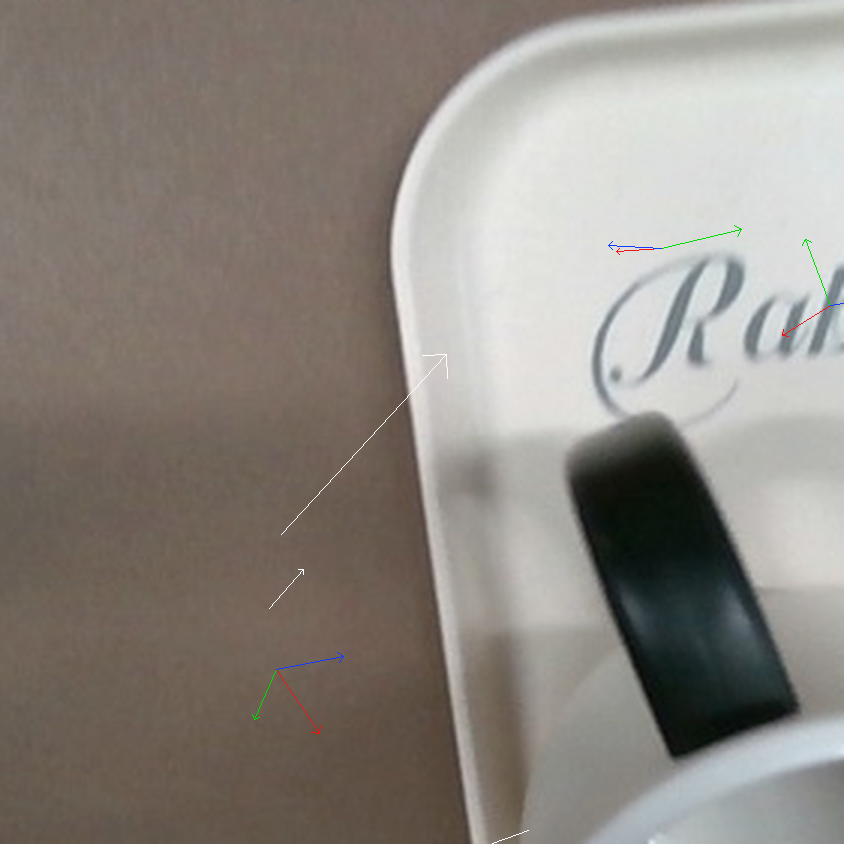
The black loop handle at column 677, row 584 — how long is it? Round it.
0.04 m
